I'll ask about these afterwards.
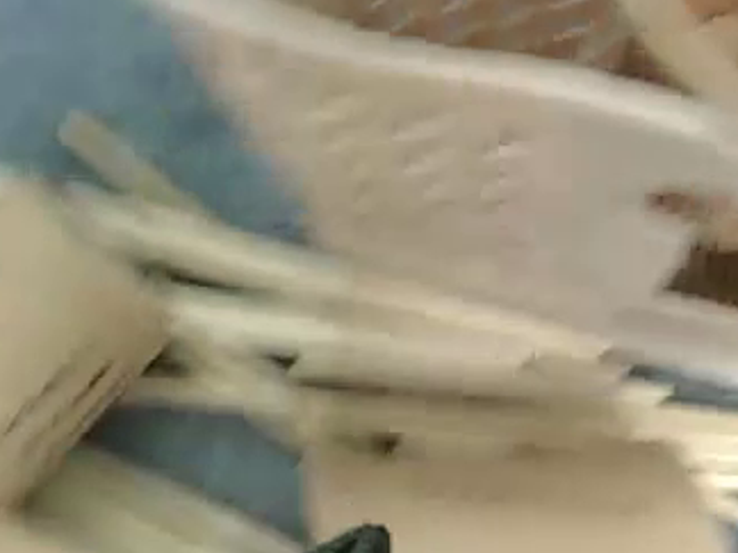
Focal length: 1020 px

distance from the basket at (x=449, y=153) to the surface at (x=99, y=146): 17.0 centimeters
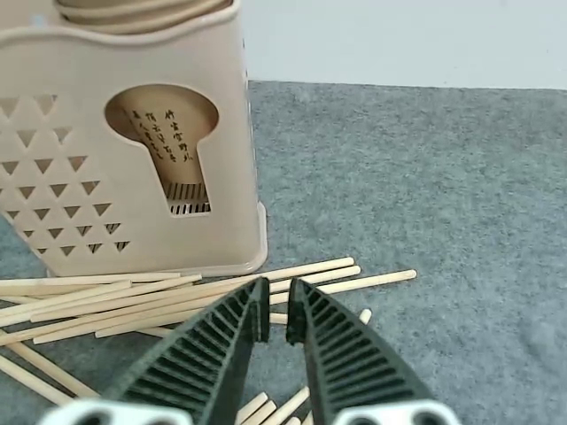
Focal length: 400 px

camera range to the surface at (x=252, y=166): 21.9 centimeters
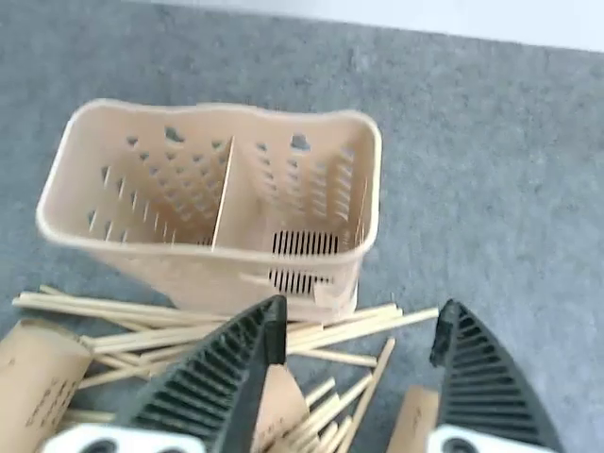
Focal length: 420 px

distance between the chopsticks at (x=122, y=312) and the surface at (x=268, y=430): 14.7 centimeters
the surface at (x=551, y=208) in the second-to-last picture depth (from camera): 29.5 centimeters
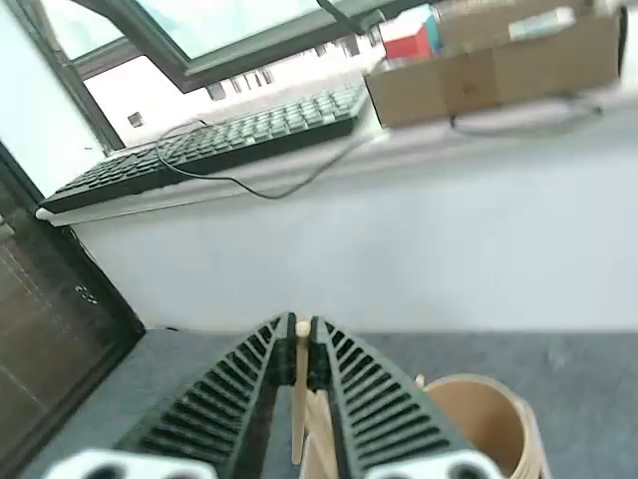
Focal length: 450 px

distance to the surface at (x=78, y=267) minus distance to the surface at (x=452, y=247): 19.9 centimeters
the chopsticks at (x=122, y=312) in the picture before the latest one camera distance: 32.4 centimeters
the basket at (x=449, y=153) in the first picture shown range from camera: 18.0 centimeters
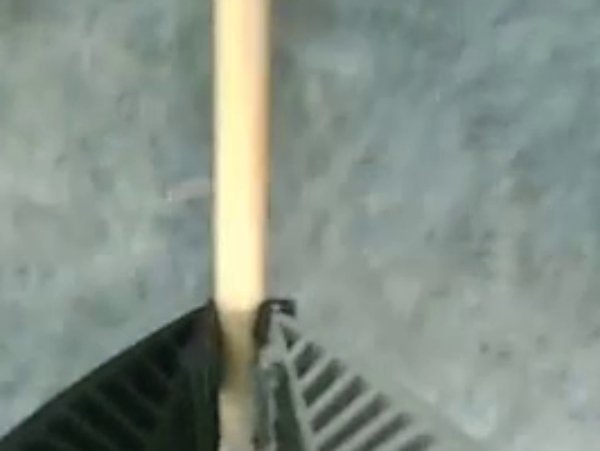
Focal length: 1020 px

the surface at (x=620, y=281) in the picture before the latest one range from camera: 43.6 centimeters
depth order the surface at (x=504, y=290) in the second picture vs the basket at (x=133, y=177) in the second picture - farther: The surface at (x=504, y=290) in the second picture
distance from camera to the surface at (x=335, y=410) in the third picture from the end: 30.0 centimeters
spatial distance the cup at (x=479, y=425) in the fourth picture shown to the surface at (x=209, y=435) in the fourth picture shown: 24.4 centimeters
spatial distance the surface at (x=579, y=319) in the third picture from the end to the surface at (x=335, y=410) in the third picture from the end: 19.4 centimeters
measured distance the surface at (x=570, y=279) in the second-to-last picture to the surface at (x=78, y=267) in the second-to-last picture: 65.7 centimeters
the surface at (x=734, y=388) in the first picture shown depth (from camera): 27.7 centimeters
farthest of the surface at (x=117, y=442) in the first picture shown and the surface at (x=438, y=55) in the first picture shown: The surface at (x=117, y=442) in the first picture shown
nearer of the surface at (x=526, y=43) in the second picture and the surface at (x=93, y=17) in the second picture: The surface at (x=93, y=17) in the second picture
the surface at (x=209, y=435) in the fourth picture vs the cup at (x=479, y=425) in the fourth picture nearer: The surface at (x=209, y=435) in the fourth picture
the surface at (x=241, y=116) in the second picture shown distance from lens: 18.7 centimeters
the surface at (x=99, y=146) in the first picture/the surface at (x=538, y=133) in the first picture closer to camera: The surface at (x=538, y=133) in the first picture
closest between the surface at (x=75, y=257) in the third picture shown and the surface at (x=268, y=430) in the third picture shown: The surface at (x=268, y=430) in the third picture shown
